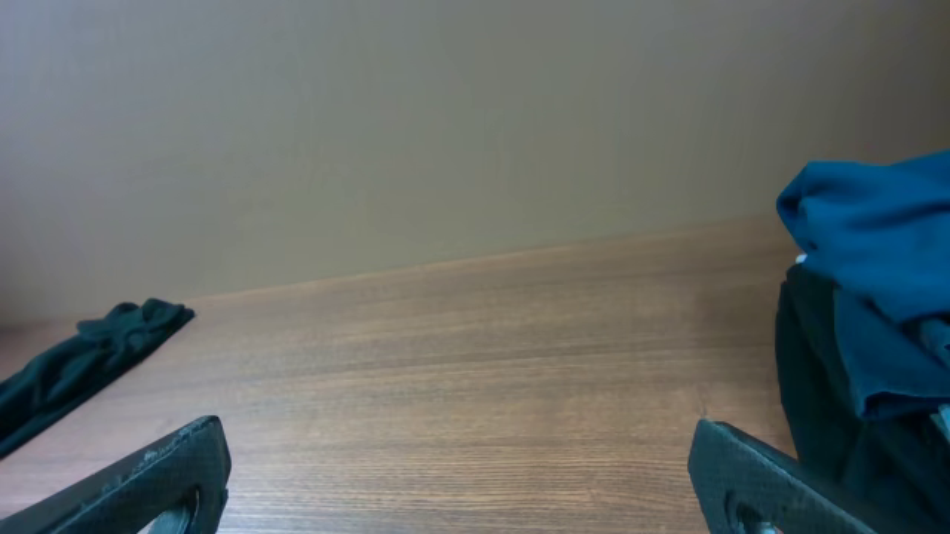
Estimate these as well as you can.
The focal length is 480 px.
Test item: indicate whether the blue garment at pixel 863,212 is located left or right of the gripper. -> right
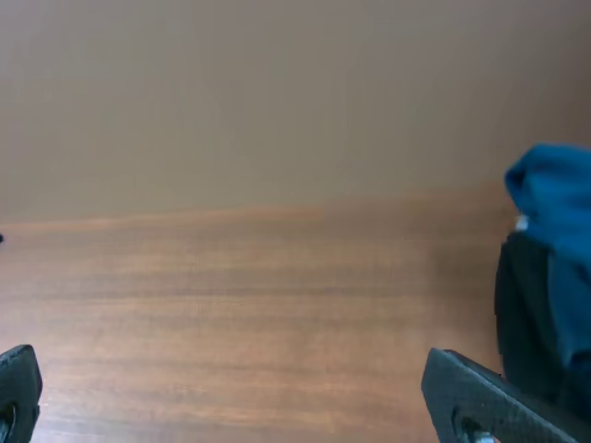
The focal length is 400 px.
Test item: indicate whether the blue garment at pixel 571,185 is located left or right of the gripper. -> right
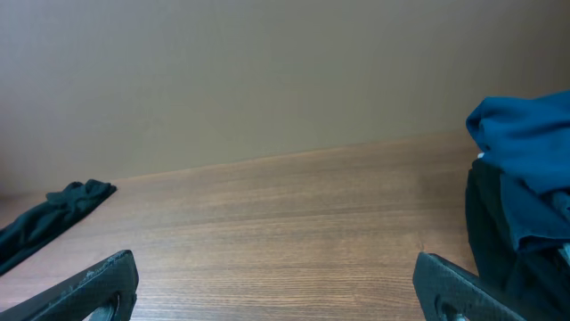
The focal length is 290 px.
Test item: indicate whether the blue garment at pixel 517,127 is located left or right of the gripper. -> right
